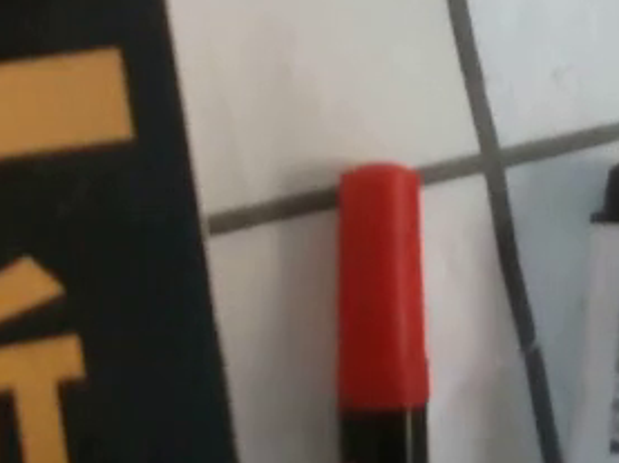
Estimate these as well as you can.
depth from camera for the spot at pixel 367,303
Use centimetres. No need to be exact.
14 centimetres
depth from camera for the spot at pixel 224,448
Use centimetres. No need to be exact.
11 centimetres
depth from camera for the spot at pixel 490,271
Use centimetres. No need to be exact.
15 centimetres
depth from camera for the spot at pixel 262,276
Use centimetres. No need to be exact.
15 centimetres
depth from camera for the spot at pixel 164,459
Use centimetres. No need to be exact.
11 centimetres
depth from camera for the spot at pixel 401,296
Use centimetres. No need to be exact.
14 centimetres
